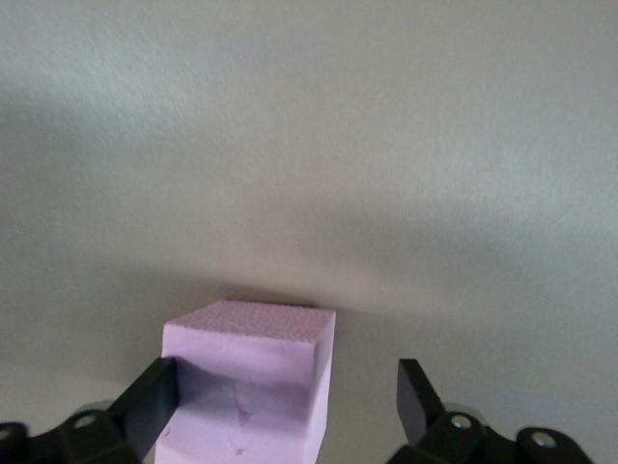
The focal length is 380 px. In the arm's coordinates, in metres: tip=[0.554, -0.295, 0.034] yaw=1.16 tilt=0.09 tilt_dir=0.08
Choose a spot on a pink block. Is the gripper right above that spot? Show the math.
Pink block: pixel (254, 360)
Spot straight below the gripper: (288, 377)
Offset right in the picture ≈ -0.012 m
Offset up in the picture ≈ 0.020 m
Picture right, in the arm's axes = (cos(yaw), sin(yaw)) = (cos(1.16), sin(1.16)) = (0.399, 0.917)
Picture up, in the arm's axes = (-sin(yaw), cos(yaw)) = (-0.917, 0.399)
Move = offset right × picture right + offset up × picture up = -0.012 × (0.399, 0.917) + 0.020 × (-0.917, 0.399) = (-0.023, -0.003) m
New position = tip + move = (0.554, -0.295) + (-0.023, -0.003) = (0.531, -0.298) m
Distance to move = √((-0.023)² + (-0.003)²) = 0.023 m
Lined up (within 0.02 m)? 0.023 ≥ 0.02, so no
